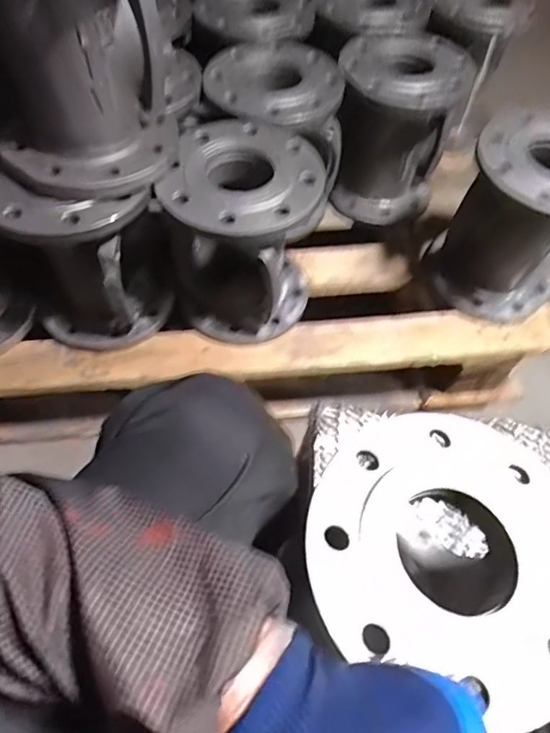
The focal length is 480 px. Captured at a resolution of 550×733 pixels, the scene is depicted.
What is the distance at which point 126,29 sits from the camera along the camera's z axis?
0.50 metres

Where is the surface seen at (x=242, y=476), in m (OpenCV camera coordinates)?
(-0.022, 0.075, 0.329)

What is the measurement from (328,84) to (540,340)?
474 millimetres

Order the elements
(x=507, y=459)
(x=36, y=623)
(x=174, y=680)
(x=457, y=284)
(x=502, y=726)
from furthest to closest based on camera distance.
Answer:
(x=457, y=284), (x=507, y=459), (x=502, y=726), (x=36, y=623), (x=174, y=680)

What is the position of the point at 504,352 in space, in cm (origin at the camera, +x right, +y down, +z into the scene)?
(33.4, -2.1, 70.3)

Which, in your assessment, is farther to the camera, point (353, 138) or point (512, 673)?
point (353, 138)

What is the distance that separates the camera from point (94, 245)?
1.746 ft

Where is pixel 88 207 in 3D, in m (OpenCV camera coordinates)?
(-0.200, -0.171, 0.518)

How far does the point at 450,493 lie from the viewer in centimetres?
33.6

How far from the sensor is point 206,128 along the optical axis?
57.8 cm

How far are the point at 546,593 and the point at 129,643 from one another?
0.26 meters

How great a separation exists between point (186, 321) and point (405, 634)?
1.733 feet

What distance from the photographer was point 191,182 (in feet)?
1.79

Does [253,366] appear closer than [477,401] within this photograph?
Yes

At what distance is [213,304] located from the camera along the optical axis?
27.99 inches

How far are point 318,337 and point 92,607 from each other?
20.52 inches

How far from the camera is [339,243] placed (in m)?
0.78

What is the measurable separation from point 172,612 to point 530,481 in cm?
26.5

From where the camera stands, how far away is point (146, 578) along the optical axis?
0.806 feet

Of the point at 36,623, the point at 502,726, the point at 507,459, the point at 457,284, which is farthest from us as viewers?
the point at 457,284

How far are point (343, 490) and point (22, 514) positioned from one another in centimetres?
20.0

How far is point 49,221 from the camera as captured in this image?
0.50 m
